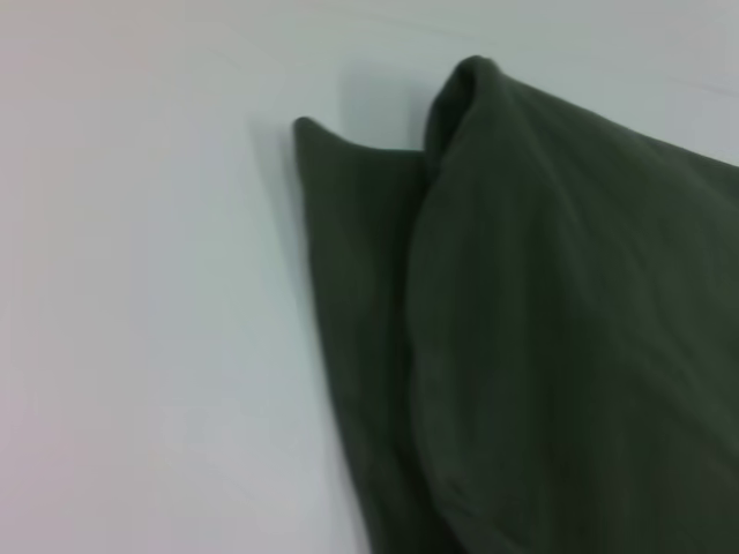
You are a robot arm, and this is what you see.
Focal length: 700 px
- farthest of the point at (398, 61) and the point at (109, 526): the point at (398, 61)
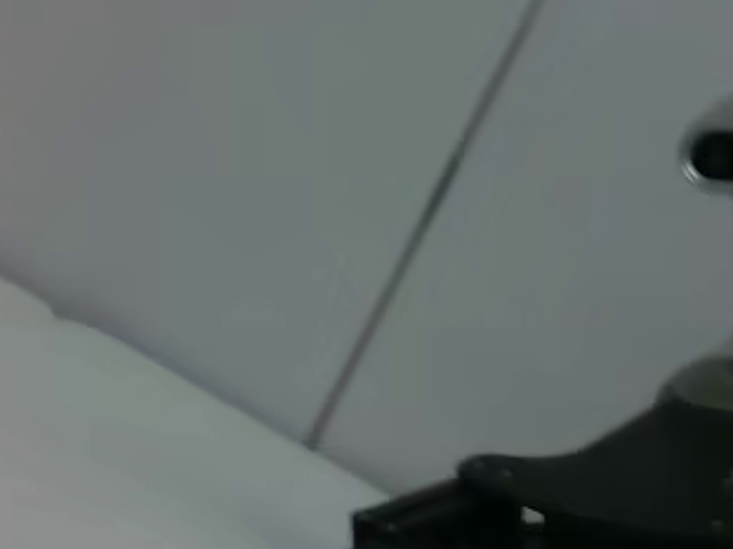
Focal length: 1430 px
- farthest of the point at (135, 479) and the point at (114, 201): the point at (114, 201)
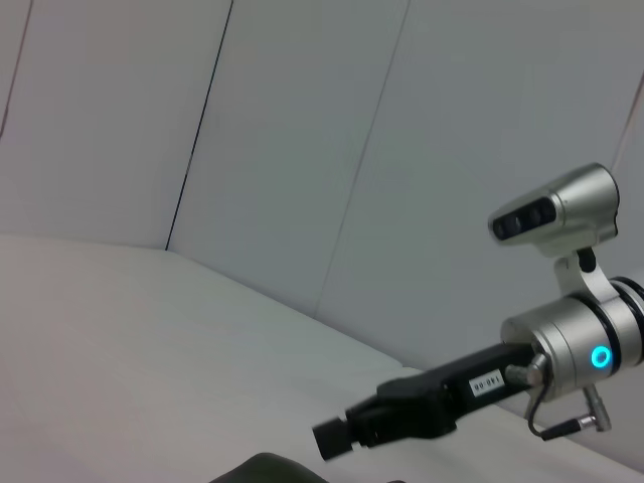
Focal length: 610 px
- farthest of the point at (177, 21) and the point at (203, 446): the point at (177, 21)
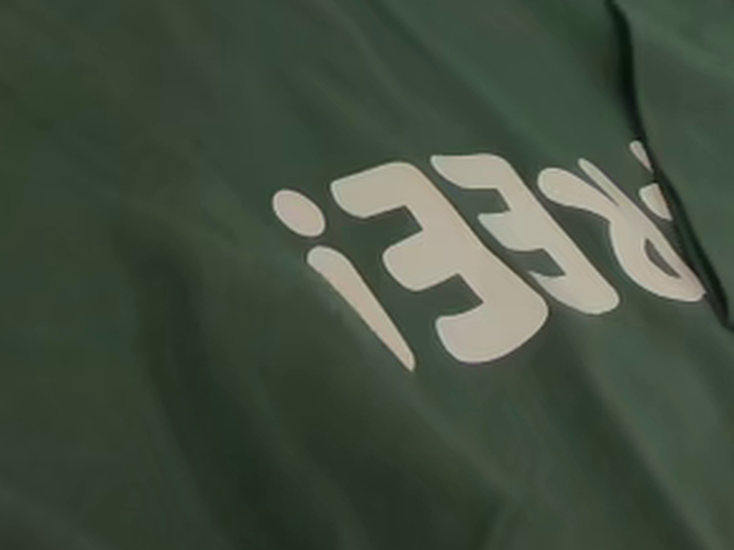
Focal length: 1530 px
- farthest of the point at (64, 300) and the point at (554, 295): the point at (554, 295)
